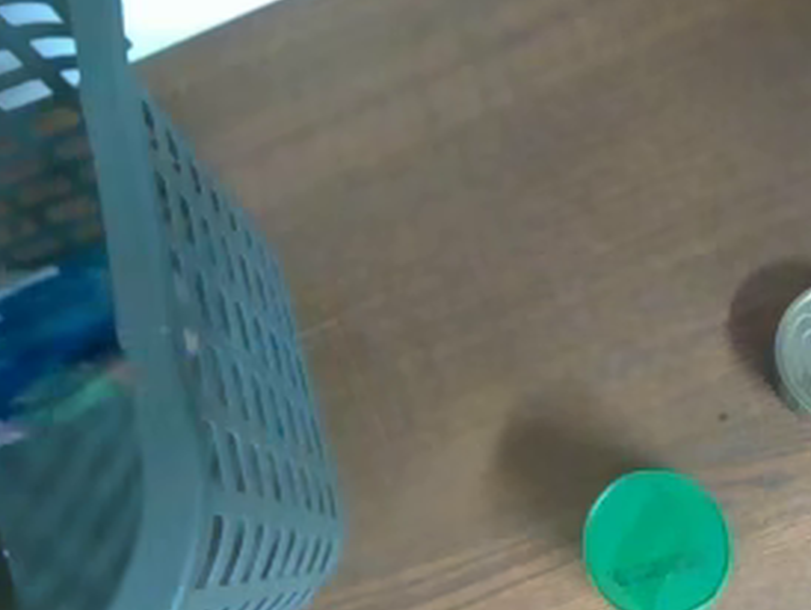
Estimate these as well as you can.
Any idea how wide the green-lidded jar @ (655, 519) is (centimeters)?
about 6.4 centimetres
